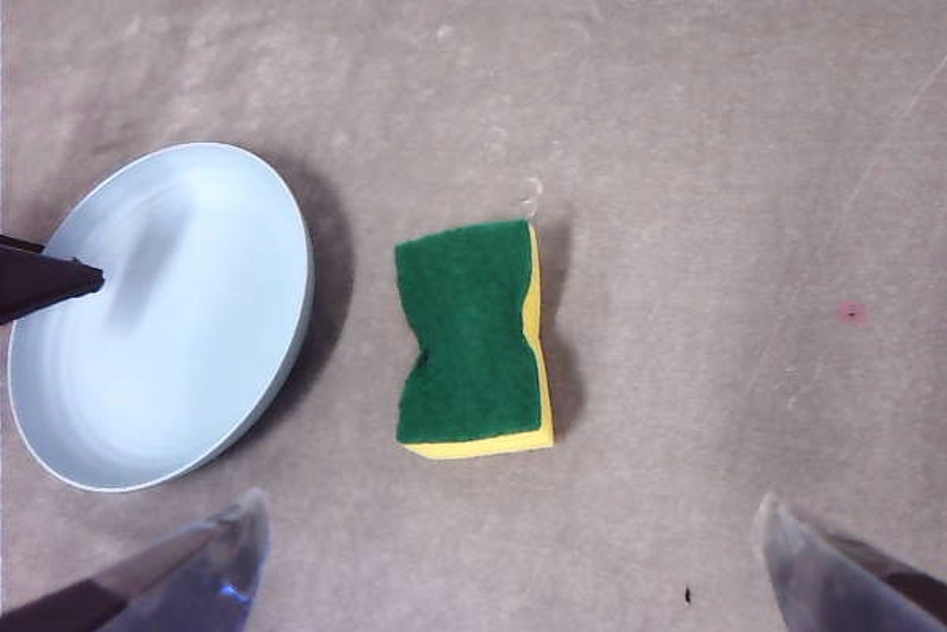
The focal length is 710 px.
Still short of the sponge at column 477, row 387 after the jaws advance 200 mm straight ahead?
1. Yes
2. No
2
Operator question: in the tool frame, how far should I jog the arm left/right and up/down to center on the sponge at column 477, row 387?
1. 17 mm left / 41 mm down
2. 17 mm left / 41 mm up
1
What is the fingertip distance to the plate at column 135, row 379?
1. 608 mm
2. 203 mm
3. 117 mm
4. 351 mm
4
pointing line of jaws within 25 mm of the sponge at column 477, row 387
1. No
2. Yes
1
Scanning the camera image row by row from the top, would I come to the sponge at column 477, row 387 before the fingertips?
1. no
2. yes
2
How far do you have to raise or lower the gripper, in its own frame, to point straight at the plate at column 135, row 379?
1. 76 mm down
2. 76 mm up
1
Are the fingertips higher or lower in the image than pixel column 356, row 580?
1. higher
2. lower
1
